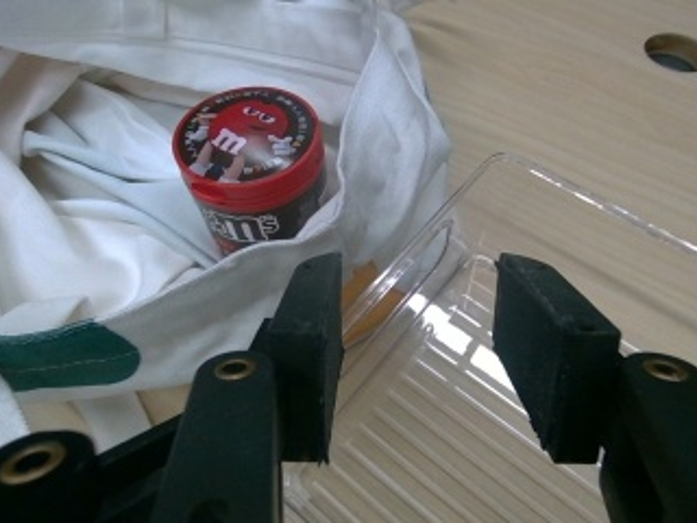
(1) Which sits in front relative to the camera, the spot at pixel [9, 22] or the spot at pixel [685, 341]?
Solution: the spot at pixel [685, 341]
(2) The spot at pixel [441, 345] further away than the spot at pixel [460, 66]? True or false?
Solution: false
(3) So which is further, the spot at pixel [576, 336] or the spot at pixel [412, 447]?
Solution: the spot at pixel [412, 447]
(4) Not the pixel distance, the real one: how far is the spot at pixel [151, 192] from the spot at pixel [460, 66]?
Solution: 237 millimeters
(5) What's the straight distance from the spot at pixel [576, 336] over to the spot at pixel [441, 345]?
Solution: 168 millimeters
